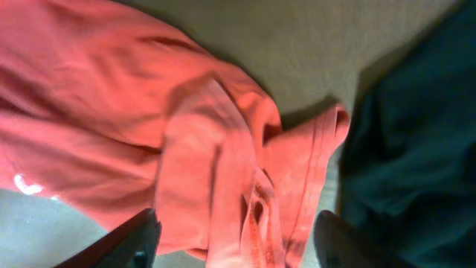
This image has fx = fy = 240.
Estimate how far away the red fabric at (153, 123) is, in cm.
24.0
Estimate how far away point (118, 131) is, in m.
0.243
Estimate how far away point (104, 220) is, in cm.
24.8
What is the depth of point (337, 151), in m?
0.195
